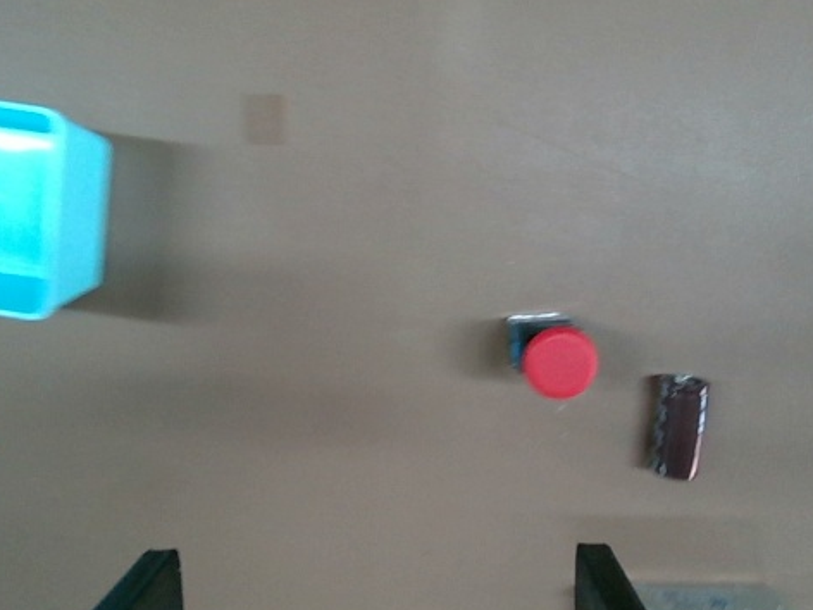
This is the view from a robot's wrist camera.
Width across the red button located at (562, 357), please. [metres] Leave out the unit.
Answer: 0.039
